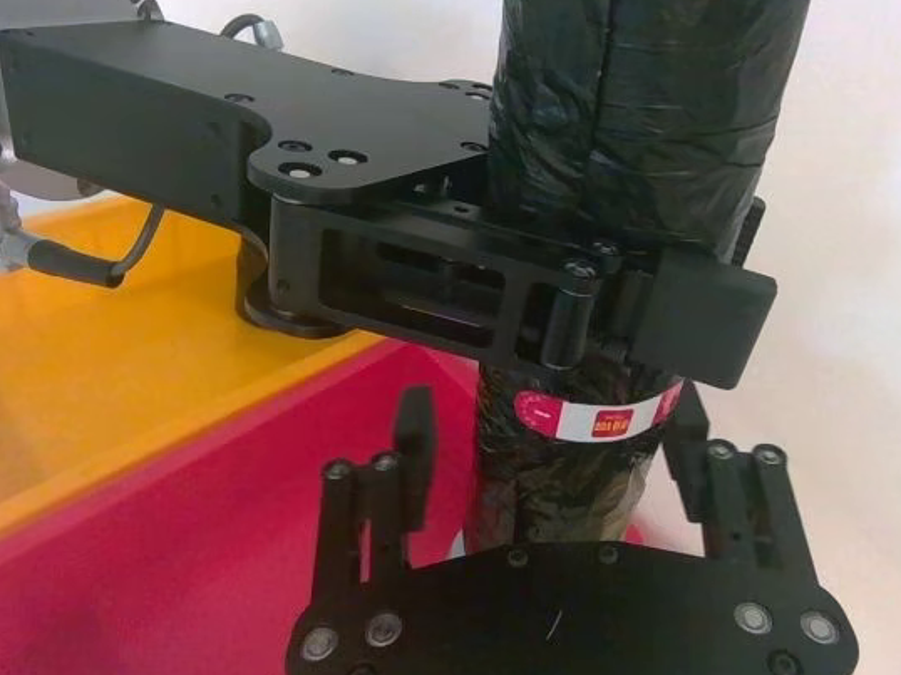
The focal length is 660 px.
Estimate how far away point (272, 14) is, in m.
0.40
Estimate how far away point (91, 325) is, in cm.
39.5
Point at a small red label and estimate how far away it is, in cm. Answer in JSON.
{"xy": [613, 421], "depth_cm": 12.3}
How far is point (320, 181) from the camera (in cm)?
9.2
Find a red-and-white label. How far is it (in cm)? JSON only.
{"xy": [558, 417], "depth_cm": 12.3}
